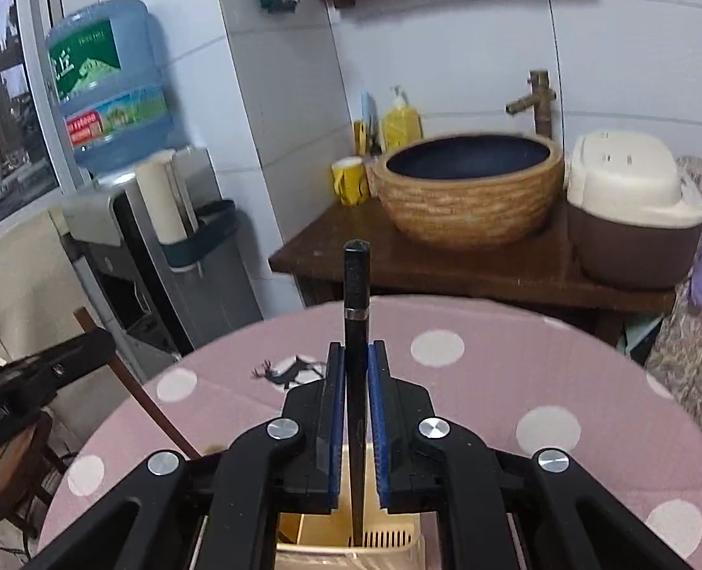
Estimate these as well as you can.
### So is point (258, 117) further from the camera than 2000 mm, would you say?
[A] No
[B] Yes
A

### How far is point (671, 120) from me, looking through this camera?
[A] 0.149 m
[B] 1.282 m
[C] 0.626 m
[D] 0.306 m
C

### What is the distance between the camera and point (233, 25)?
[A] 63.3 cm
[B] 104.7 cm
A

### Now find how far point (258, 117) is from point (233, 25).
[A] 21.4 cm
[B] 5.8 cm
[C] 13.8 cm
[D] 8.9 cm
A

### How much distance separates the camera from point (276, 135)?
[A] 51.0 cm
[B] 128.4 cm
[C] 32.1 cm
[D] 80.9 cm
D

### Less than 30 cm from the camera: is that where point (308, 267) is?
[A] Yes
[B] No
B

